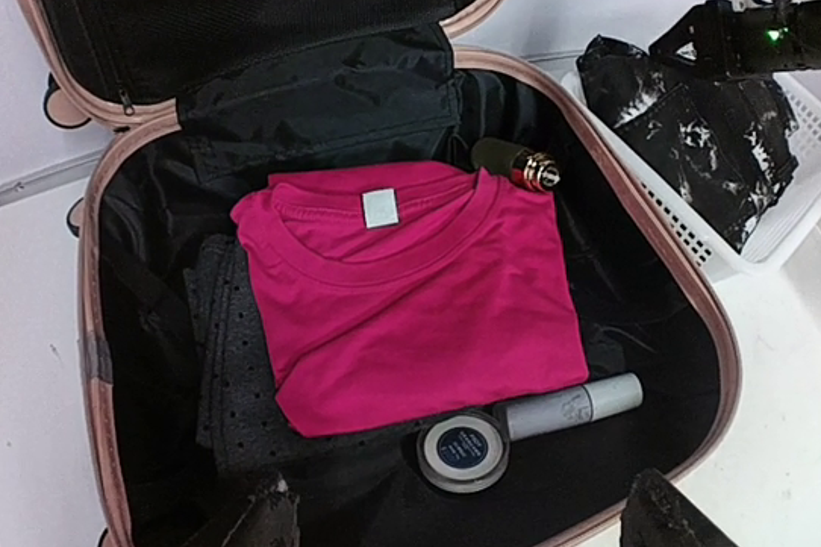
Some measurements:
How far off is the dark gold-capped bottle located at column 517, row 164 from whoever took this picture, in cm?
I'd estimate 44 cm.

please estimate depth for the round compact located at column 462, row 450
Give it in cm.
The camera is 33 cm from the round compact located at column 462, row 450.

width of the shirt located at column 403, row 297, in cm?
Just about 23 cm.

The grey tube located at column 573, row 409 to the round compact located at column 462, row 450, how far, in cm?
About 9 cm, straight-line.

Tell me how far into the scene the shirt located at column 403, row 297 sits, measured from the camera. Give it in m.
It's about 0.37 m away.

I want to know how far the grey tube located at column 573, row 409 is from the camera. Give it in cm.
37 cm.

